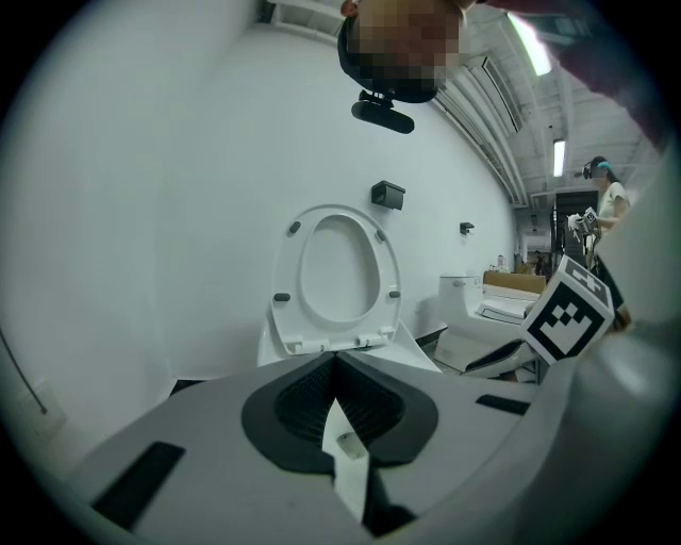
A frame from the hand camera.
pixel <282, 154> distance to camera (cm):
63.3
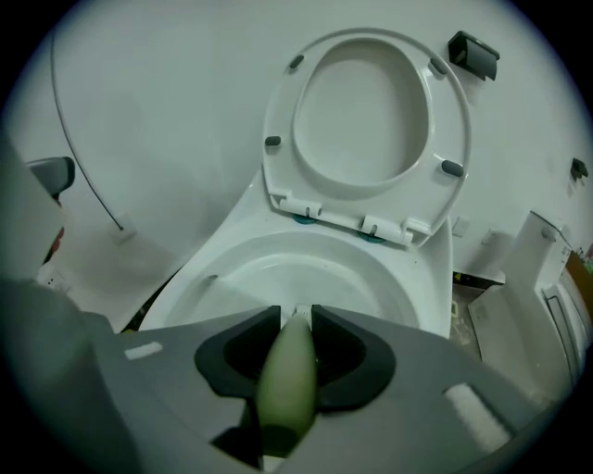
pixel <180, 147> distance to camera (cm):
44.7
